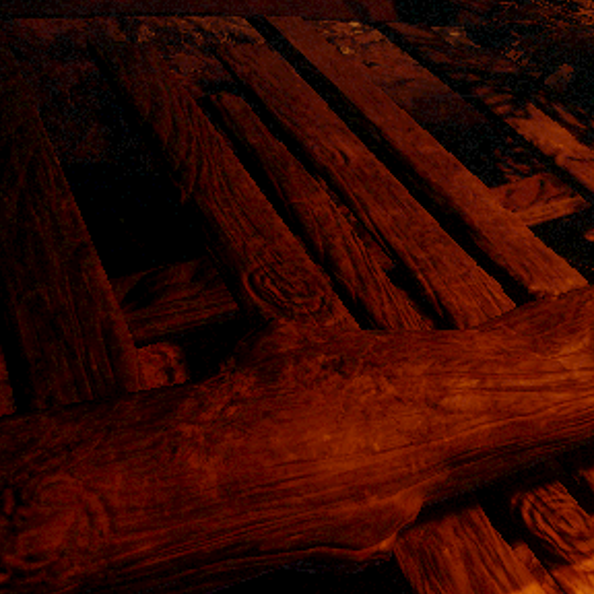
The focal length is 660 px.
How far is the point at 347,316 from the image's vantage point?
1.69 meters

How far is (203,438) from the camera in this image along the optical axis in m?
0.96

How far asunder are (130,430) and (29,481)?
0.53ft

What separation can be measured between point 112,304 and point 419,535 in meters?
0.87

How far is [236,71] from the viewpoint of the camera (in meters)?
2.82

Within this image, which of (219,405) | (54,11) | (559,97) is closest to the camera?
(219,405)

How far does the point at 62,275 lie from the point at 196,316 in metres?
0.32

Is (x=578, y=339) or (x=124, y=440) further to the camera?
(x=578, y=339)

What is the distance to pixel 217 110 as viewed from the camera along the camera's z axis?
99.9 inches

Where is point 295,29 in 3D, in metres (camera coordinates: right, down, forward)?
(0.02, -1.18, 3.26)

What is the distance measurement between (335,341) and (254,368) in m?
0.16

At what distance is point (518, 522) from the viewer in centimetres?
126

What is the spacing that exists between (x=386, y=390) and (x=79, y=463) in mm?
489

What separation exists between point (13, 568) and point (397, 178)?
193 centimetres

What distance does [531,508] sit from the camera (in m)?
1.27

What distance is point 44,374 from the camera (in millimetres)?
1386

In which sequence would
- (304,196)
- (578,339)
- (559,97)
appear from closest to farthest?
(578,339), (304,196), (559,97)

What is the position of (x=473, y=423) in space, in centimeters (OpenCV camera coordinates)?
(31, 23, 111)

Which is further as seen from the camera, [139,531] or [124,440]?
[124,440]

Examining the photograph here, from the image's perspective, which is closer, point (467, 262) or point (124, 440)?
point (124, 440)

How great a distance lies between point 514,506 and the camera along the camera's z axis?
128cm

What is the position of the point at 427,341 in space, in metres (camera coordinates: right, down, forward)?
(0.25, 0.09, 1.21)

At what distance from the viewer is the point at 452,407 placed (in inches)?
43.5
